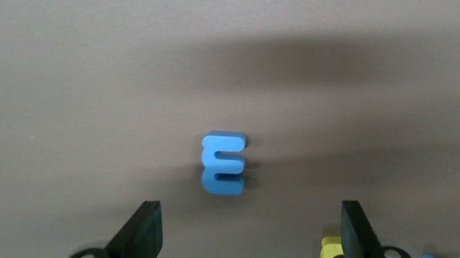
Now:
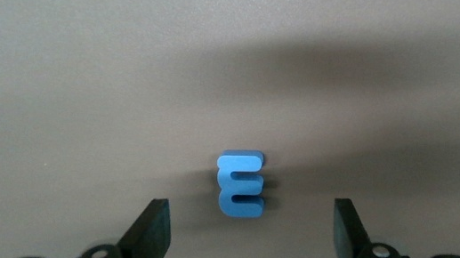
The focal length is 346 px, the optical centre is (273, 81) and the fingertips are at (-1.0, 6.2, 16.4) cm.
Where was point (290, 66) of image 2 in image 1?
[276, 55]
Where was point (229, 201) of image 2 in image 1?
[211, 179]
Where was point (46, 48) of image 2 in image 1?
[38, 23]
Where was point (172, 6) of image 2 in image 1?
out of view
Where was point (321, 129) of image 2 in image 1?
[302, 115]
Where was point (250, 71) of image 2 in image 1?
[238, 57]
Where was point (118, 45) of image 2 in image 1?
[111, 25]
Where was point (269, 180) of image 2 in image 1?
[250, 160]
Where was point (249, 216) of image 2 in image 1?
[230, 193]
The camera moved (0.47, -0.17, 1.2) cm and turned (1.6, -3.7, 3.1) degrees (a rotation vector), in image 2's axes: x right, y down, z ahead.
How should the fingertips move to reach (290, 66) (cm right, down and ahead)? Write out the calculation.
In image 1: (276, 55)
Lens distortion: small
Corrected for the turn = (276, 55) rotated by (-1.6, 3.7, -3.1) degrees = (297, 64)
Shift in x = 297 − 290 = 7 px, too small to triangulate
Depth by eye ≈ 17.8 cm
Right of the camera = (x − centre x) × depth / focal length = (290 − 273) × 17.8 / 346 = 0.9 cm
Down from the camera = (y − centre y) × depth / focal length = (66 − 81) × 17.8 / 346 = -0.8 cm
Offset = (right, down, depth) − fingertips = (0.9, -0.8, 17.8) − (-1.0, 6.2, 16.4) = (1.9, -7.0, 1.4) cm
Would closing now pinch that exact spot? no
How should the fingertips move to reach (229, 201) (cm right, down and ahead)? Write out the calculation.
In image 1: (211, 179)
Lens distortion: small, but the parallax is too slight for a reliable depth
Depth by eye ≈ 18.7 cm
Right of the camera = (x − centre x) × depth / focal length = (229 − 273) × 18.7 / 346 = -2.4 cm
Down from the camera = (y − centre y) × depth / focal length = (201 − 81) × 18.7 / 346 = 6.5 cm
Offset = (right, down, depth) − fingertips = (-2.4, 6.5, 18.7) − (-1.0, 6.2, 16.4) = (-1.4, 0.3, 2.3) cm
Would closing now pinch that exact spot? no
